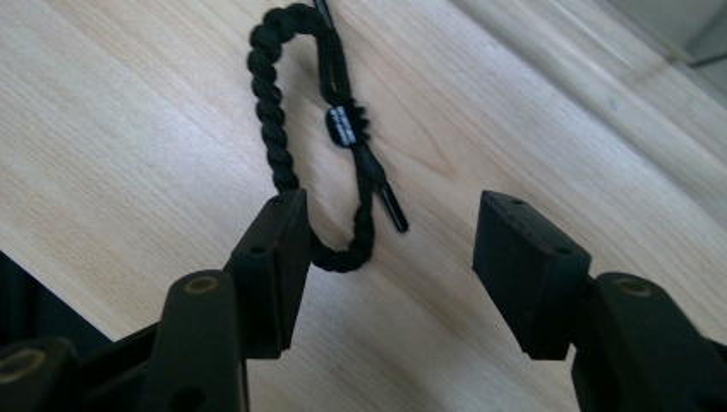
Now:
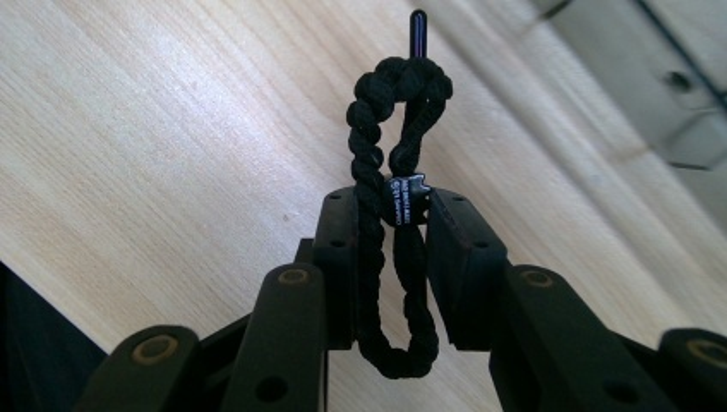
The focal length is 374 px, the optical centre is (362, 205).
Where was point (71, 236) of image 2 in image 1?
[83, 233]
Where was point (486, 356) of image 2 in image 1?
hidden
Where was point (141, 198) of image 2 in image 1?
[145, 186]
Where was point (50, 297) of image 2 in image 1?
[68, 299]
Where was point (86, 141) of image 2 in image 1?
[90, 136]
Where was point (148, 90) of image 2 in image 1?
[143, 77]
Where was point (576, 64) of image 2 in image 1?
out of view
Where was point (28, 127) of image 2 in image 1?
[37, 131]
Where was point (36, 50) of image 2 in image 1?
[40, 55]
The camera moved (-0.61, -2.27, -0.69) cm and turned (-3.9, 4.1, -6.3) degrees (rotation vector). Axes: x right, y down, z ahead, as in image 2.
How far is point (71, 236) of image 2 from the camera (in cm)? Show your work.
Match in image 1: (83, 233)
Lens distortion: small
Corrected for the turn = (83, 233) rotated by (3.9, -4.1, 6.3) degrees = (39, 174)
Shift in y = 174 − 236 = -62 px
Pixels from centre = 174 − 205 = -31 px
Depth = (focal length × move down − pixels from centre × move ahead) ÷ shift = (374 × (-2.27) − (-31) × (-0.69)) ÷ (-62) = (-848.98 − 21.39) ÷ (-62) = -870.37 ÷ (-62) = 14.0 cm
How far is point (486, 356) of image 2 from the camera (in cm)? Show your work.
Match in image 1: hidden, so can't triangulate
Estimated depth ≈ 14.0 cm
